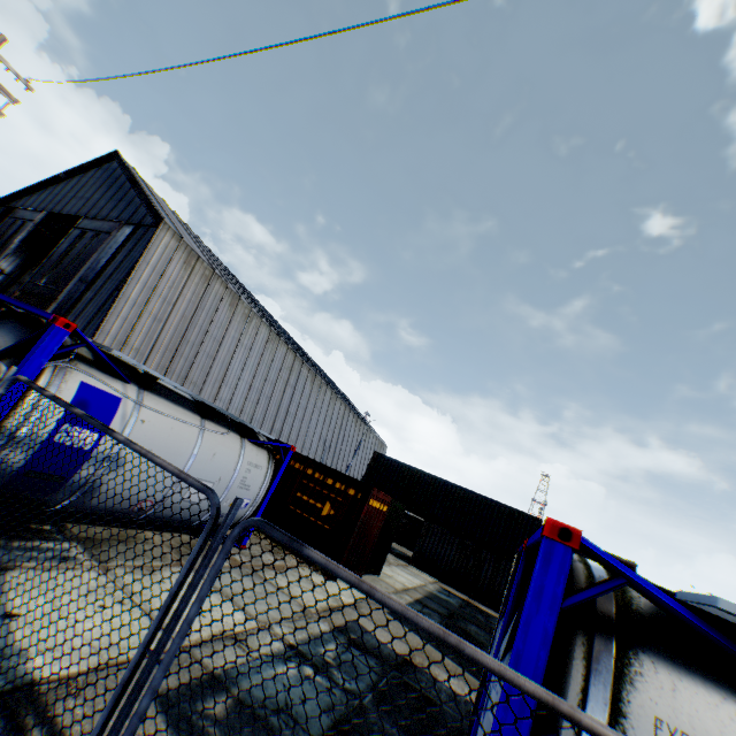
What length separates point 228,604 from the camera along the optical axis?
6457mm

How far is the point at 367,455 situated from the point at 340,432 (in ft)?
34.1

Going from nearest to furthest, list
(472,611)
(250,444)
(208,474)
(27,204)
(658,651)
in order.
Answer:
(658,651) → (208,474) → (250,444) → (472,611) → (27,204)

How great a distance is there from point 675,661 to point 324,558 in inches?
91.8

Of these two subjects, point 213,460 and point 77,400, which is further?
point 213,460

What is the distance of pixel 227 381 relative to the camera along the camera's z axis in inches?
1030

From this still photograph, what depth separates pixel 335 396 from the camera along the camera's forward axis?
4225 cm

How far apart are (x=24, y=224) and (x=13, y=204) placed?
3.66 metres

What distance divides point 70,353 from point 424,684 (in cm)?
857

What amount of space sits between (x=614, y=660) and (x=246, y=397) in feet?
91.6

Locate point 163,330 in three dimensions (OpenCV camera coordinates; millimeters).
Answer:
(-11796, -2160, 21266)

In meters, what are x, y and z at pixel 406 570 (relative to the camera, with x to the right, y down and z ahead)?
(2.18, 11.47, 20.80)

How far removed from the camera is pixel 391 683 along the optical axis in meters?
6.43

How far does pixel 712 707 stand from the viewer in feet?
7.06

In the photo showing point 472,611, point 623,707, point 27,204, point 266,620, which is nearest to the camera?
point 623,707

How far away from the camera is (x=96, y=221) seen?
23.9 metres

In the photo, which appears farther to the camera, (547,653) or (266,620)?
(266,620)

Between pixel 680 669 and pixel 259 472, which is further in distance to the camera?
pixel 259 472

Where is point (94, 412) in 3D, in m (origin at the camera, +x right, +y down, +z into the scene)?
(-4.37, 0.71, 5.89)

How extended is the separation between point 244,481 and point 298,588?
2935mm

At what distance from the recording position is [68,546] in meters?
5.80

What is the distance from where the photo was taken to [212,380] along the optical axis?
979 inches

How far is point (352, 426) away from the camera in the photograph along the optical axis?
47281 millimetres
